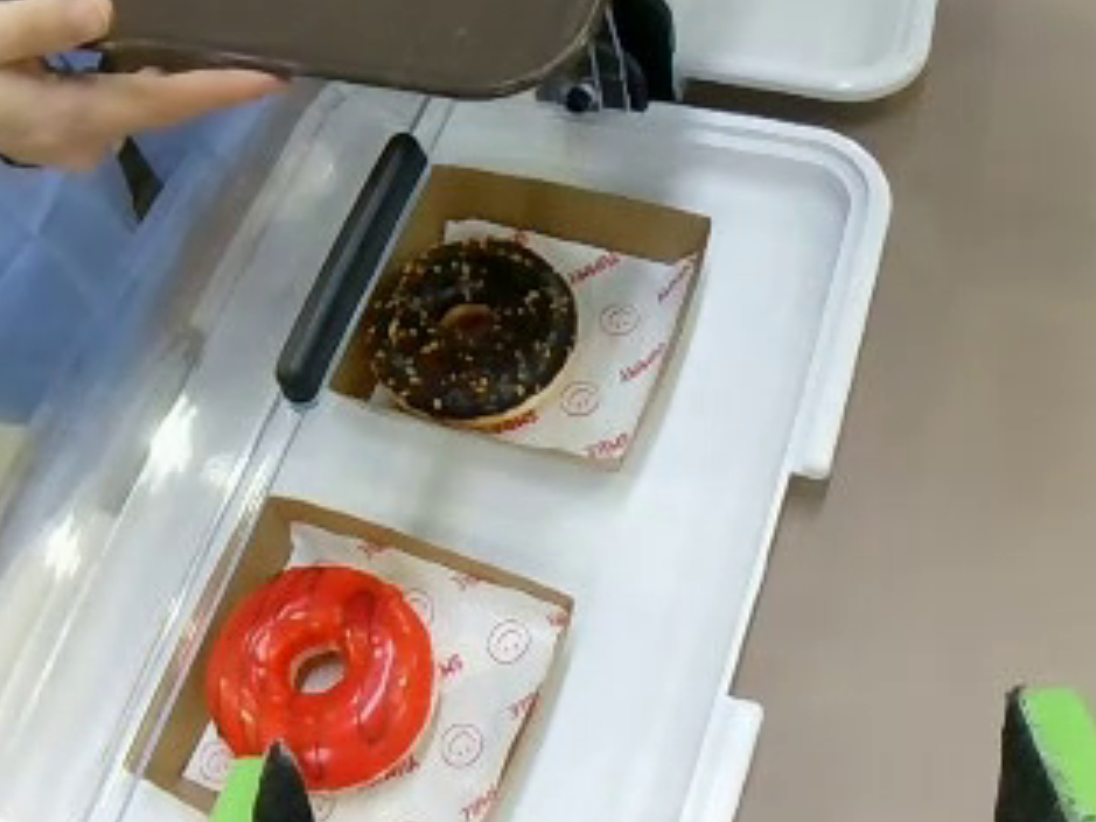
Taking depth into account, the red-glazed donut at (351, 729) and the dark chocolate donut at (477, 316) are 19.2cm apart.
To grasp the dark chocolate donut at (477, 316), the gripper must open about 9.2cm.
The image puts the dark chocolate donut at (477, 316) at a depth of 55.9cm.
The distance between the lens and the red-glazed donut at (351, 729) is 46.0cm.
